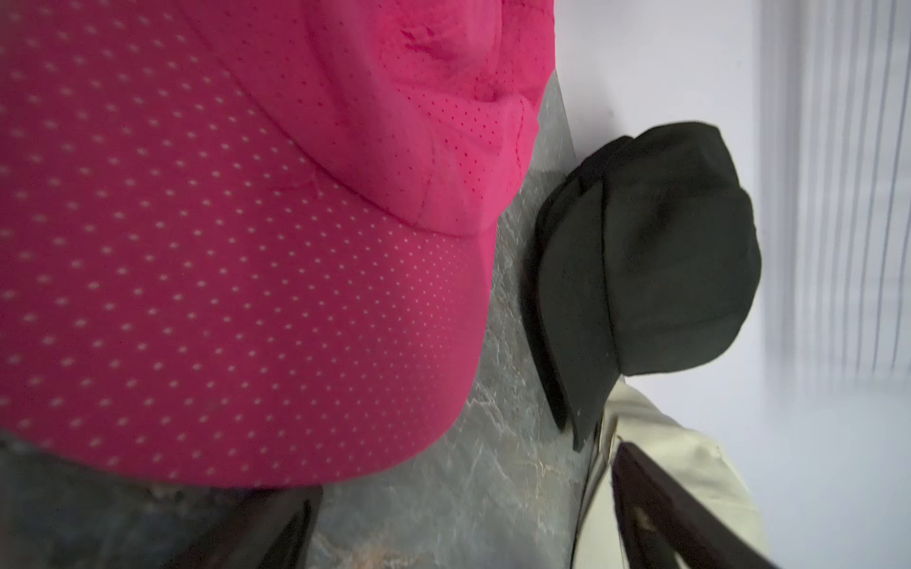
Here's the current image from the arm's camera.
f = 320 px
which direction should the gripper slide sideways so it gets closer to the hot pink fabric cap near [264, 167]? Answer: left
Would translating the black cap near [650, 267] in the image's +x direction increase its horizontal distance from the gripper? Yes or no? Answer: Yes
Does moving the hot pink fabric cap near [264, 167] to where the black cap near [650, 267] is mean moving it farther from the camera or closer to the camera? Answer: farther
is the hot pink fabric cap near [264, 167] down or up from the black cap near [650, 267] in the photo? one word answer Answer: up
